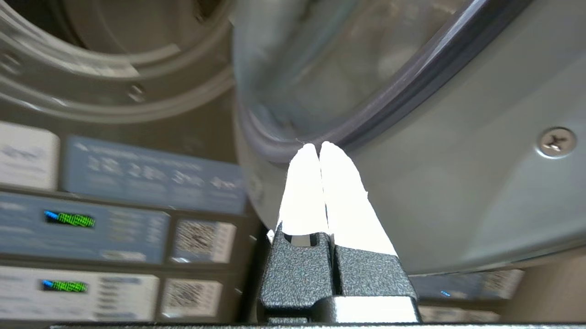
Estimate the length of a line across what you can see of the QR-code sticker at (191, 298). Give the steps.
True size ≈ 10.8 cm
Endpoints: (163, 298), (219, 298)
Size in the image = 219 - 163 = 56 px
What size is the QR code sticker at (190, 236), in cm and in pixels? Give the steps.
True size ≈ 6.5 cm
Endpoints: (177, 235), (214, 239)
Size in the image = √((214 - 177)² + (239 - 235)²) = 37 px
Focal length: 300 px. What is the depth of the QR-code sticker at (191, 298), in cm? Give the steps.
Distance from the camera = focal length · true size / size in the image = 300 · 10.8 / 56 = 57.9 cm
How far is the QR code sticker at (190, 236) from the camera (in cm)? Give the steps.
Distance from the camera = focal length · true size / size in the image = 300 · 6.5 / 37 = 52.7 cm
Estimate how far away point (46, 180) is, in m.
0.453
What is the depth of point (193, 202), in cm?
52.4
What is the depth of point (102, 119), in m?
0.445
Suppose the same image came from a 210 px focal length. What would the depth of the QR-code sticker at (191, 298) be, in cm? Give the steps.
Distance from the camera = focal length · true size / size in the image = 210 · 10.8 / 56 = 40.5 cm
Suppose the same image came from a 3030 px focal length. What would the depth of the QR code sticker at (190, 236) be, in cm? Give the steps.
Distance from the camera = focal length · true size / size in the image = 3030 · 6.5 / 37 = 532.3 cm
